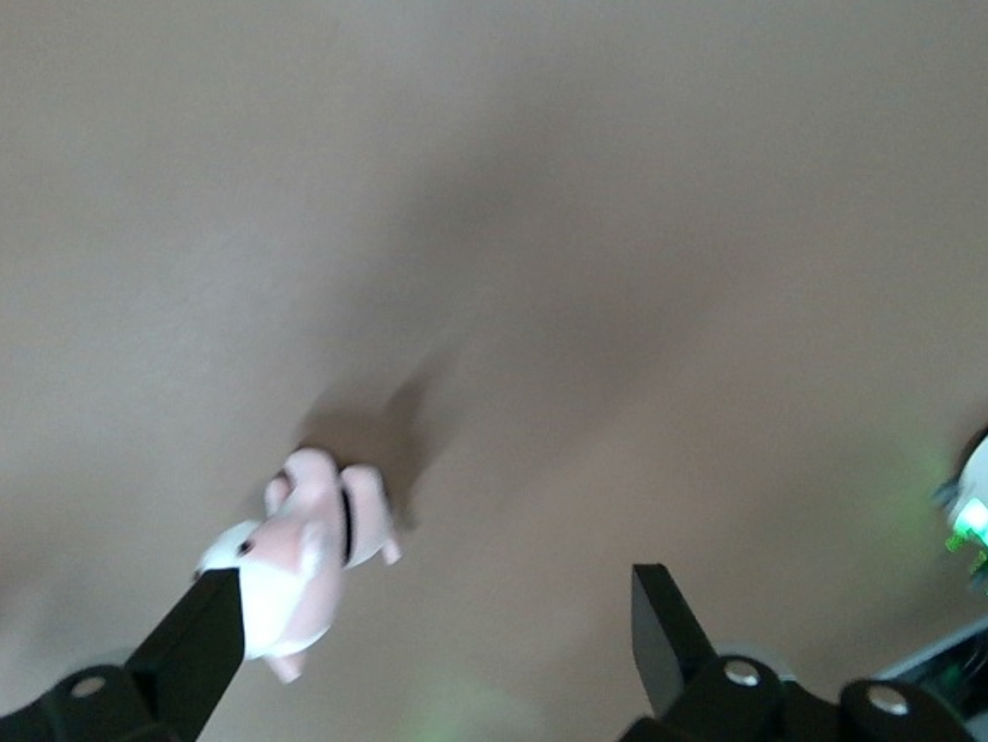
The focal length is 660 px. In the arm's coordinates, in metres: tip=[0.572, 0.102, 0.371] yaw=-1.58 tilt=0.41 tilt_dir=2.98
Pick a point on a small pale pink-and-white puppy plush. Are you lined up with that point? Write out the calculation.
Small pale pink-and-white puppy plush: pixel (327, 524)
Spot straight below the gripper: (493, 165)
Offset right in the image ≈ -0.134 m
Offset up in the image ≈ -0.275 m
Image right, in the arm's axes = (cos(yaw), sin(yaw)) = (cos(-1.58), sin(-1.58)) = (-0.009, -1.000)
Image up, in the arm's axes = (-sin(yaw), cos(yaw)) = (1.000, -0.009)
Move = offset right × image right + offset up × image up = -0.134 × (-0.009, -1.000) + (-0.275) × (1.000, -0.009) = (-0.274, 0.136) m
New position = tip + move = (0.572, 0.102) + (-0.274, 0.136) = (0.298, 0.238) m
Length of the move = √((-0.274)² + 0.136²) = 0.306 m
Lined up (within 0.02 m)? 0.306 ≥ 0.02, so no
